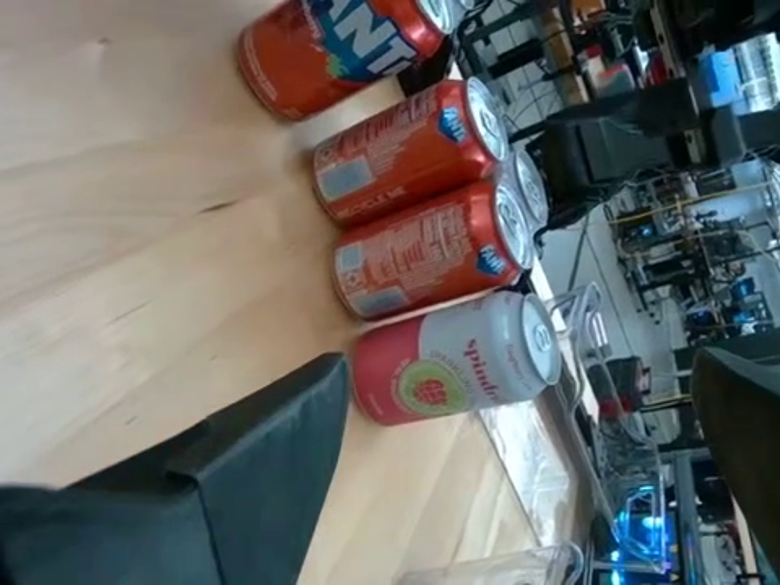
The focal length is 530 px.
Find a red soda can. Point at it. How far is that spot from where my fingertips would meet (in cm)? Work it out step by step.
Where the fingertips would meet: pixel (516, 378), depth ~ 10.9 cm
Red soda can: pixel (444, 251), depth ~ 30.9 cm
Ahead = object depth - fingertip depth = 30.9 - 10.9 = 20.0 cm
Right of the fingertips ~ -2.3 cm
Down from the fingertips ~ -4.0 cm
Straight-line distance = sqrt(ahead**2 + right**2 + down**2) = sqrt(20.0**2 + (-2.3)**2 + (-4.0)**2) = 20.5 cm
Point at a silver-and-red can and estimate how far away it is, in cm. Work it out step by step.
Pixel: (465, 358)
Edge pixels: (443, 310), (464, 411)
Size in the image = sqrt((464 - 443)**2 + (411 - 310)**2) = 103 px
Real size ~ 6.1 cm
Depth = focal length * real size / size in the image = 530 * 6.1 / 103 = 31.4 cm
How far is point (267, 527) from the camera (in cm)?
7.3
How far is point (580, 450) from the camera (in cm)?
63.9
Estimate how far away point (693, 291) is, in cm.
440.0
